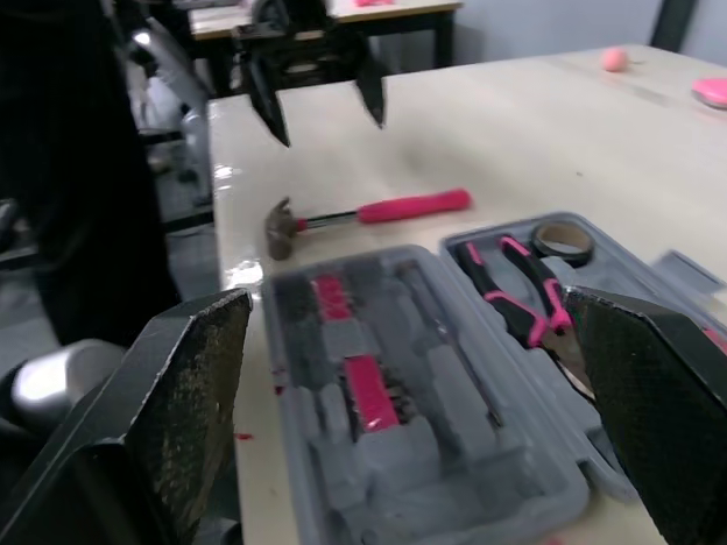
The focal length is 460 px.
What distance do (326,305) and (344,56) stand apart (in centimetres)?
18.7

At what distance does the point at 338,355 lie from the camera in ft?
0.83

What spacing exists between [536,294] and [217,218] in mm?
293

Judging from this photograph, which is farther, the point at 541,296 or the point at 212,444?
the point at 541,296

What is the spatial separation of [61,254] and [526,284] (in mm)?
845

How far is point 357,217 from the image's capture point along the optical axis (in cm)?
39.4

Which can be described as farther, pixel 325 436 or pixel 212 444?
pixel 325 436

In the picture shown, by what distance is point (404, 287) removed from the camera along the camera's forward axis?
30.5cm

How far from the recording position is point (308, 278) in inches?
12.39

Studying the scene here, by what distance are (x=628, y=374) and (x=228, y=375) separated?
0.234 ft

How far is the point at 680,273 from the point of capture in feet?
0.90

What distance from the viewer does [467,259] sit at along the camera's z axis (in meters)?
0.31

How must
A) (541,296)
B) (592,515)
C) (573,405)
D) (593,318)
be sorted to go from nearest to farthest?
(593,318)
(592,515)
(573,405)
(541,296)

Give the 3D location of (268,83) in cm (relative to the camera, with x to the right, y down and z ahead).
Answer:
(-6.8, -13.6, 32.8)

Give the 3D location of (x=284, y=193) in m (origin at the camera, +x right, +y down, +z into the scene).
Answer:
(-0.077, -0.077, 0.450)

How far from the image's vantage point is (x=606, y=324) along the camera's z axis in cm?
8.5

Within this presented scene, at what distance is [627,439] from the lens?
0.08 meters

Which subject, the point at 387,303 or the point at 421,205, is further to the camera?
the point at 421,205

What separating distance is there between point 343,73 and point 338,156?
161 mm

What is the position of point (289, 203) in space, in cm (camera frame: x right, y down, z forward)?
(-7.0, -6.5, 43.3)

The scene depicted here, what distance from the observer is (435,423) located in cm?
22.3

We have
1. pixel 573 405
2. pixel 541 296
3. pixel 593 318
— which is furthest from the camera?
pixel 541 296

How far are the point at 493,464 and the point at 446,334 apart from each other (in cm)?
7.9
